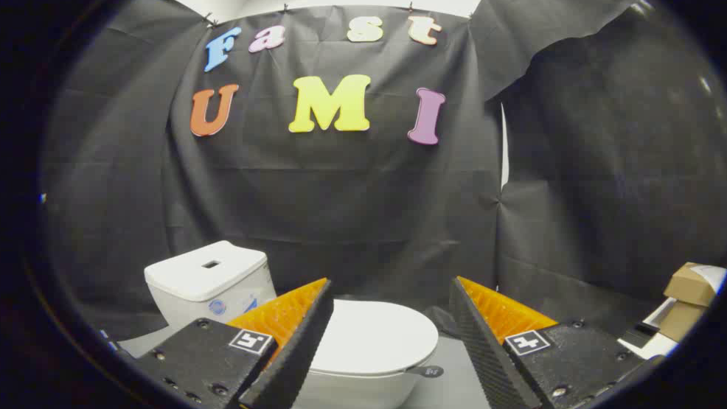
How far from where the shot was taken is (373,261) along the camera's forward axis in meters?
1.15

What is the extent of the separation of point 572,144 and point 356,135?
889mm

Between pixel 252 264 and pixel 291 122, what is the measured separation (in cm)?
79.5

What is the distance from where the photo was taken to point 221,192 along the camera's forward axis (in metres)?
1.15

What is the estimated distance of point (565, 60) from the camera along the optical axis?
38.1 centimetres

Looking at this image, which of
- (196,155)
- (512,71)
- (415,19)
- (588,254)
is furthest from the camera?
(196,155)

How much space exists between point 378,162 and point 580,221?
34.34 inches

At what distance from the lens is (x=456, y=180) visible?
1036 mm

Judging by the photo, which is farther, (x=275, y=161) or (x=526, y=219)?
(x=275, y=161)

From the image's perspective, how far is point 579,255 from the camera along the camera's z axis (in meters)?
0.48

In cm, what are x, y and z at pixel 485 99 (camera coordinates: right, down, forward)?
(53.5, -53.9, 86.3)

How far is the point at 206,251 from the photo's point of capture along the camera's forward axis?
0.60 m

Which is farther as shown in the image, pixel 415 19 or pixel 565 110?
pixel 415 19

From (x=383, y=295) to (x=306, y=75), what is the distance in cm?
137.2

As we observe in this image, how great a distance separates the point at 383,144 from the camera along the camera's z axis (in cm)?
105.8

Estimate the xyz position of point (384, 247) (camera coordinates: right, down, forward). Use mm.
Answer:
(98, 239, 1139)

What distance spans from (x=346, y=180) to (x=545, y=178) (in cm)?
83.9

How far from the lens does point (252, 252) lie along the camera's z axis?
0.68 metres

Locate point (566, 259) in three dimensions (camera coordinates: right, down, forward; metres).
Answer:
(0.639, 0.222, 0.534)

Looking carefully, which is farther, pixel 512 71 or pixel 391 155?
pixel 391 155

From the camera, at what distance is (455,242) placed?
1075mm

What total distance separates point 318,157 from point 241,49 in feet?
3.24

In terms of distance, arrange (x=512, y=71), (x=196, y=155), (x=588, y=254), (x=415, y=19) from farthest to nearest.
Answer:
(x=196, y=155) → (x=415, y=19) → (x=512, y=71) → (x=588, y=254)
